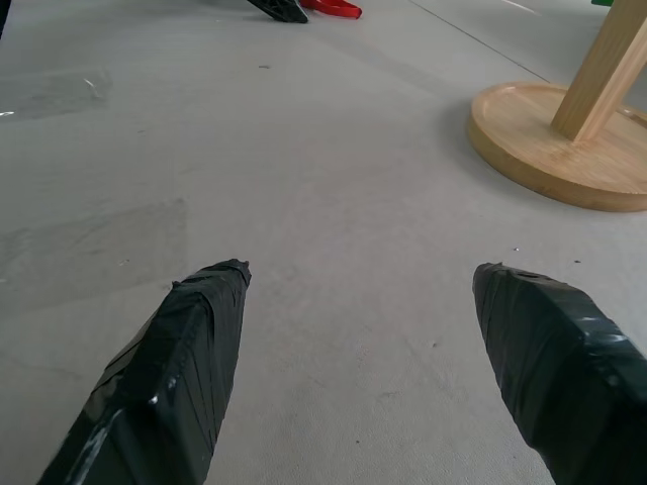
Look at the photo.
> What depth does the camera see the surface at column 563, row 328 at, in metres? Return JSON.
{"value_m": 0.066}
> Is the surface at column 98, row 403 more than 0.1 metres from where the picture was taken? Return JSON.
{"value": false}
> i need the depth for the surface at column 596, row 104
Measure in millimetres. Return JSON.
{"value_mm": 221}
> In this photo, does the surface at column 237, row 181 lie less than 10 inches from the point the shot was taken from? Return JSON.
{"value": true}
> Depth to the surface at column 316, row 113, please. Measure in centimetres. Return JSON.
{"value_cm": 25.9}
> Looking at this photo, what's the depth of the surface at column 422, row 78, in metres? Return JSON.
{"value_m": 0.310}
